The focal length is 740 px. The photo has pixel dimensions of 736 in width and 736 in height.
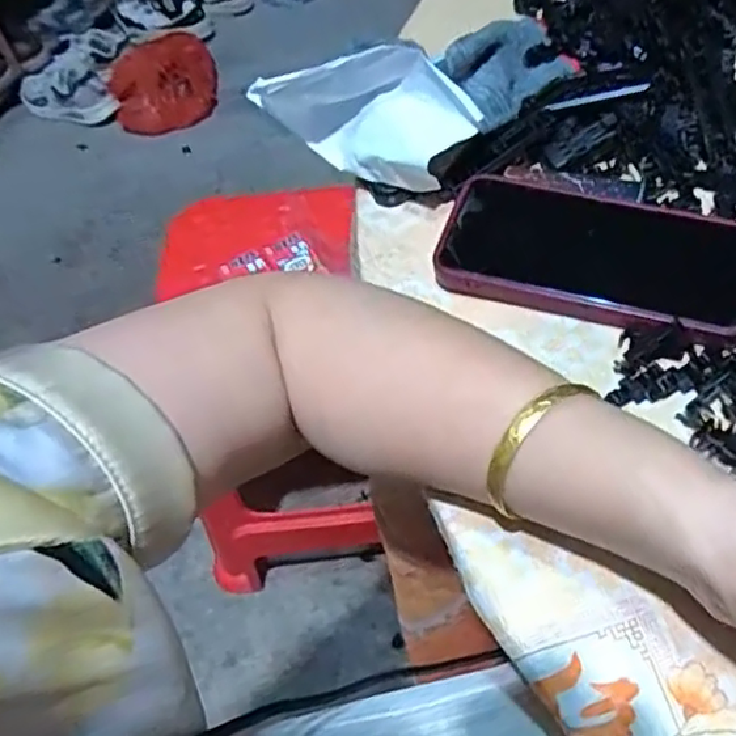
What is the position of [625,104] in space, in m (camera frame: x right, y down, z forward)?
(0.152, -0.156, 0.422)

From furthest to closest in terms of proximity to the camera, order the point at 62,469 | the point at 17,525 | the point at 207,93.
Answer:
the point at 207,93 > the point at 62,469 > the point at 17,525

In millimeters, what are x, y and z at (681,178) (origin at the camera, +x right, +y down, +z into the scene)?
(179, -108, 403)

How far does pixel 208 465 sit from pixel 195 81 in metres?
2.02

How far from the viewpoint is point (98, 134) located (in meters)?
2.04

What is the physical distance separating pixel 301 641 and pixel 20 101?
1.67 meters

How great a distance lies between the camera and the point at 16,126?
202.1cm

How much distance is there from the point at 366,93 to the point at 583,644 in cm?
31.6

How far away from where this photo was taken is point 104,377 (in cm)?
25.9

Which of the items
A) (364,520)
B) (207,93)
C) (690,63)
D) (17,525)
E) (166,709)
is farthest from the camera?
(207,93)

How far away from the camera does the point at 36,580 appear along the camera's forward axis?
21.1 cm

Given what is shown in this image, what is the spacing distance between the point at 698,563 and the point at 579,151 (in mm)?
281

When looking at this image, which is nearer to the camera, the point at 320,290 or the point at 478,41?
the point at 320,290

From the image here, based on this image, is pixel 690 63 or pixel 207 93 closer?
pixel 690 63

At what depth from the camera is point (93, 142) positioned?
2050mm

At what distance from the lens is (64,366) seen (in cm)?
25.4

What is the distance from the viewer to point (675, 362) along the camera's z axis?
0.34 metres

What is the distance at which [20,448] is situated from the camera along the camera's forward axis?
0.23 m

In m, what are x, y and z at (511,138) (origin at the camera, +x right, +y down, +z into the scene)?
(0.084, -0.133, 0.423)

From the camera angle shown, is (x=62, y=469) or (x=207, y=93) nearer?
(x=62, y=469)

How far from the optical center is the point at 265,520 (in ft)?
3.32

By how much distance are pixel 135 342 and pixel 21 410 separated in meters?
0.08

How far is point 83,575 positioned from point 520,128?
0.33 meters
